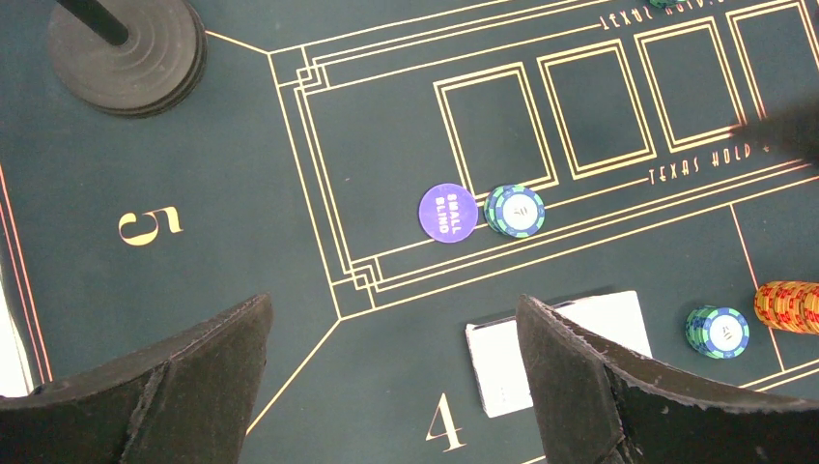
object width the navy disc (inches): 1.8
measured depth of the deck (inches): 12.3
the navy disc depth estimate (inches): 13.0
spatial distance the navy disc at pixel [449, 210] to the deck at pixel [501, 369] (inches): 5.0
